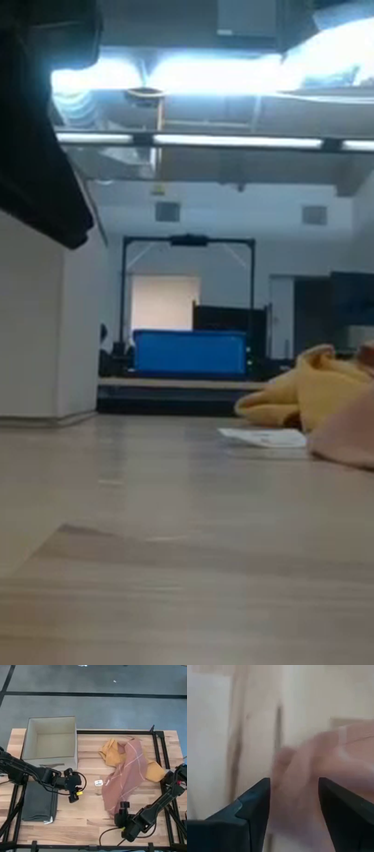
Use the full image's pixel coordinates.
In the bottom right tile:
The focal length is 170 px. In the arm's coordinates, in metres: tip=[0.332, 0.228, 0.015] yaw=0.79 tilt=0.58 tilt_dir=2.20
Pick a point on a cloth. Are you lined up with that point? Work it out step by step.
Cloth: at (348, 763)
Where the gripper would land: (290, 788)
Gap right in the image ≈ 0.049 m
Gap up in the image ≈ 0.020 m
Image right, in the arm's axes = (cos(yaw), sin(yaw)) = (cos(0.79), sin(0.79)) = (0.704, 0.710)
Image up, in the arm's axes = (-sin(yaw), cos(yaw)) = (-0.710, 0.704)
Move = gap right × image right + gap up × image up = 0.049 × (0.704, 0.710) + 0.020 × (-0.710, 0.704) = (0.020, 0.049) m
Target = tip + move = (0.332, 0.228) + (0.020, 0.049) = (0.352, 0.277) m
Length of the move = √(0.020² + 0.049²) = 0.053 m
Lined up (within 0.02 m)? 0.053 ≥ 0.02, so no
